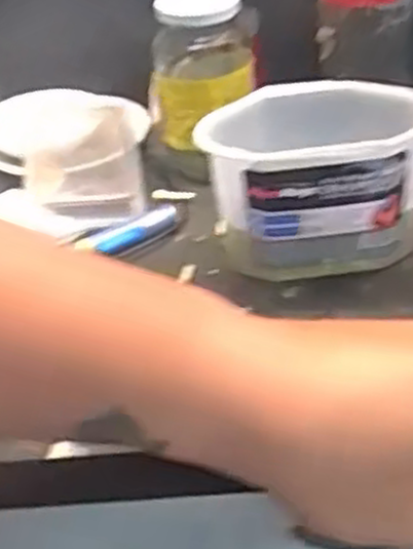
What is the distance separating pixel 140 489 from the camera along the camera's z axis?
310mm

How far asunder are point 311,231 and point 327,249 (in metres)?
0.020

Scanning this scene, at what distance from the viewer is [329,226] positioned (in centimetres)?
50.3

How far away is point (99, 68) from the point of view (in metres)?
0.719

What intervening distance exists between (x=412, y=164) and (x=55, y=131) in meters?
0.316

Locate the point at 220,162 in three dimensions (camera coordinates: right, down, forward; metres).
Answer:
(0.008, -0.067, 0.482)

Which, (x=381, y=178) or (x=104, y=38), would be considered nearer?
(x=381, y=178)

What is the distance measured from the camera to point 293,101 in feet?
1.696

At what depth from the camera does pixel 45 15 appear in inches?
27.63

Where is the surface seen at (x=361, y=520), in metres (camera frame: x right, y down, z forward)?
(0.052, 0.082, 0.273)

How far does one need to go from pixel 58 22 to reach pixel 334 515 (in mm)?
552

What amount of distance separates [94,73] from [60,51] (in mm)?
34

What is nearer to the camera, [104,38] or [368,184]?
[368,184]

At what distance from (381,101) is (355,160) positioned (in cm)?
5.8

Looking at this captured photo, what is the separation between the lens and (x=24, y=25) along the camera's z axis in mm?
705

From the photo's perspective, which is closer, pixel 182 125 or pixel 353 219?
pixel 353 219

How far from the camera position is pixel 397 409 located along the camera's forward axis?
0.890ft

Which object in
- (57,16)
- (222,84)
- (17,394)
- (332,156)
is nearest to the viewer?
(17,394)

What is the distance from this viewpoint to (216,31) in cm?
57.1

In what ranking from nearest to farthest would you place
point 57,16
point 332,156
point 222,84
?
point 332,156 → point 222,84 → point 57,16

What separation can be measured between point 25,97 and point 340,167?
35.3 centimetres

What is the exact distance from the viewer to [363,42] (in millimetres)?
644

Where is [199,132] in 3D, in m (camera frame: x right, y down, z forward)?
(-0.004, -0.087, 0.497)
